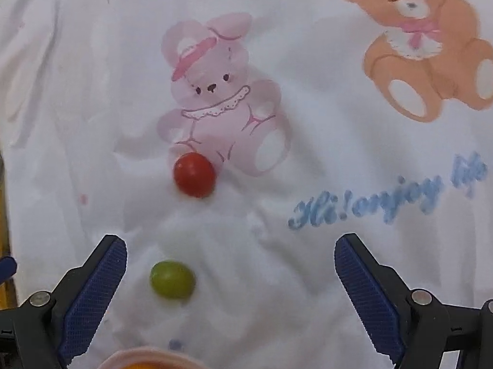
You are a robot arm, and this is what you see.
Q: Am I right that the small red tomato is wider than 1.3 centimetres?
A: yes
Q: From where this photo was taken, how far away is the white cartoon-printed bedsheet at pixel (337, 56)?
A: roughly 18.1 centimetres
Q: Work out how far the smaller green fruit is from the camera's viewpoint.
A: roughly 19.6 centimetres
